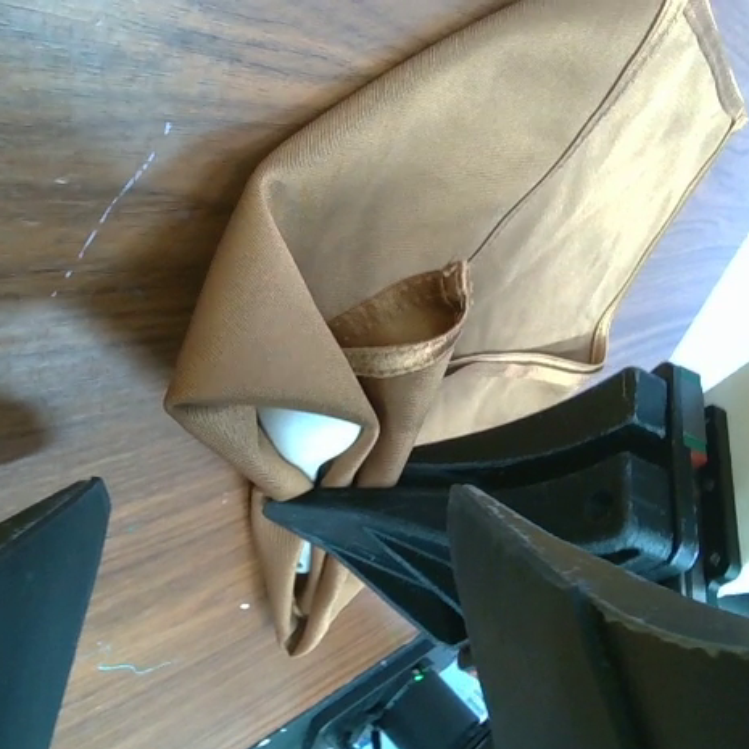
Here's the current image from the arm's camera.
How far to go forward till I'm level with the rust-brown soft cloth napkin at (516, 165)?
The rust-brown soft cloth napkin: 125 mm.
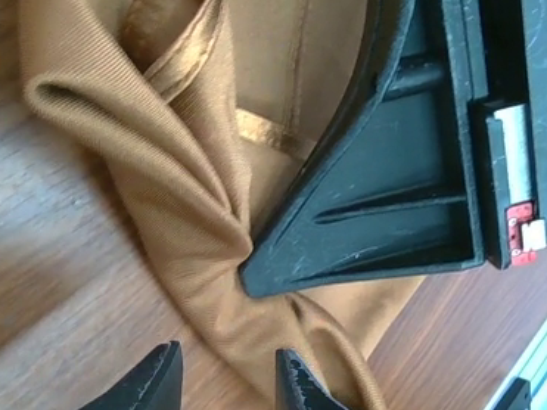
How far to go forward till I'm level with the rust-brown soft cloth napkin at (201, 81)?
The rust-brown soft cloth napkin: 61 mm.
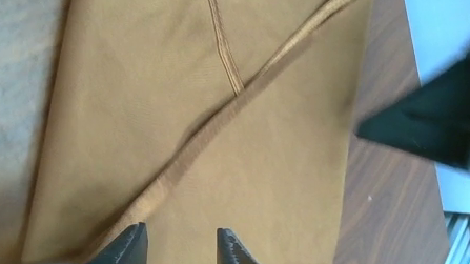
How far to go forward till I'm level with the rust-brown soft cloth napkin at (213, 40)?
The rust-brown soft cloth napkin: 125 mm.
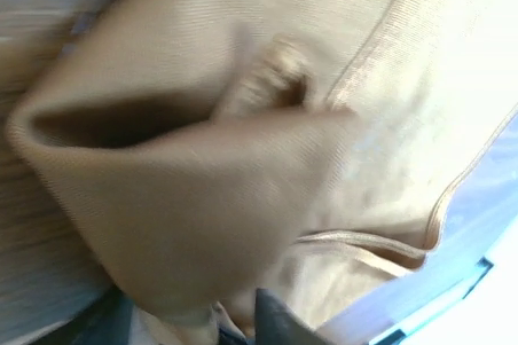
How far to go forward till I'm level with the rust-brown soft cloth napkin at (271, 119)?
The rust-brown soft cloth napkin: 9 mm.
